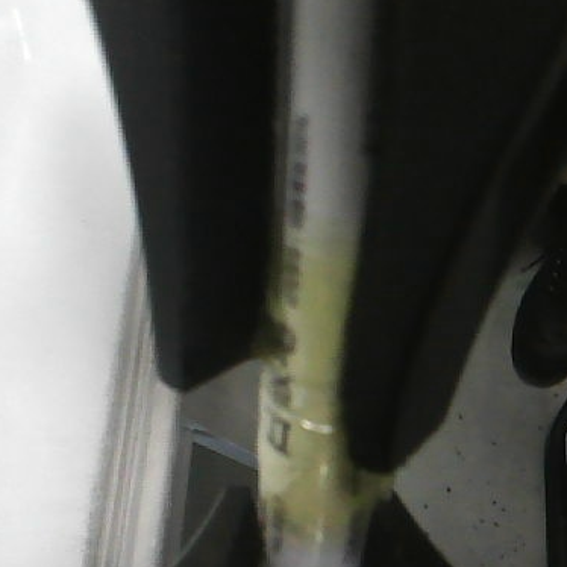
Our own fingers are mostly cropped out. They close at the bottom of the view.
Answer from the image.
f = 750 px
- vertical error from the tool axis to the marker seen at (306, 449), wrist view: 0.03 m up
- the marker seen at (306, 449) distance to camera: 0.08 m
